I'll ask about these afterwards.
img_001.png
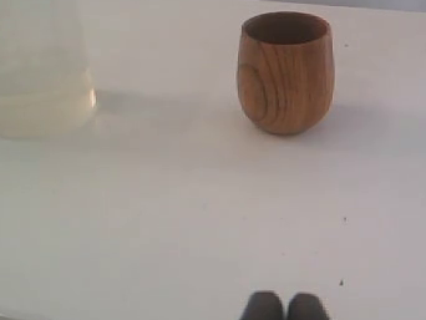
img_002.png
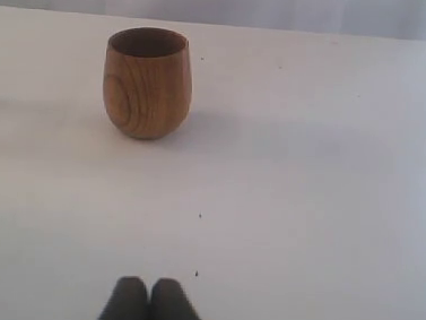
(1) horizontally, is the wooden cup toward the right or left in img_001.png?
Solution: right
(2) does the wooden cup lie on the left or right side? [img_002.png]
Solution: left
